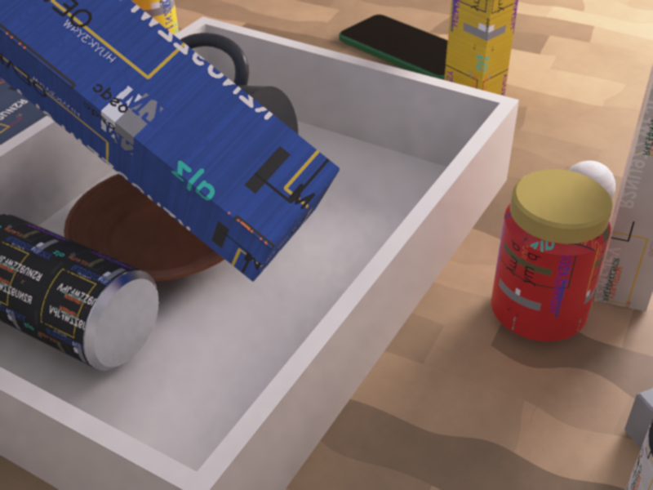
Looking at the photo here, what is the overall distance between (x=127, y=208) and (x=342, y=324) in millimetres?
257

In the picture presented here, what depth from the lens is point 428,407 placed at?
508 mm

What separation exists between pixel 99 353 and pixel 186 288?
100 millimetres

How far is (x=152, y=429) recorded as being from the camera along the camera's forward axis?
494 millimetres

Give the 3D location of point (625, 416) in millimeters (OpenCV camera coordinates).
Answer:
(179, 103, 501)

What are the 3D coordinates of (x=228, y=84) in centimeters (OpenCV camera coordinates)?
(-5.7, -9.4, 49.2)

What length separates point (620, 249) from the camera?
0.542 meters

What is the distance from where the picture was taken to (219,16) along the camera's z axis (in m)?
0.926

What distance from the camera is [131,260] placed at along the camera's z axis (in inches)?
23.79

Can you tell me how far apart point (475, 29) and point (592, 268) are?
0.934ft

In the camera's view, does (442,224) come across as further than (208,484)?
Yes

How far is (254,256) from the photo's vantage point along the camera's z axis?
488 mm

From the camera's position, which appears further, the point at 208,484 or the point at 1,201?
the point at 1,201

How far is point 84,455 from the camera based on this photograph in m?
0.417

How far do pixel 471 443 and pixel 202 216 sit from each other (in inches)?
8.12

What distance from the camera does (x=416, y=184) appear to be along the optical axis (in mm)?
676

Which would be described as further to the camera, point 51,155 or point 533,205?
point 51,155

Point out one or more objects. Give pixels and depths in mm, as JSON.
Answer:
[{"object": "can", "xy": [73, 296], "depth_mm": 493}]
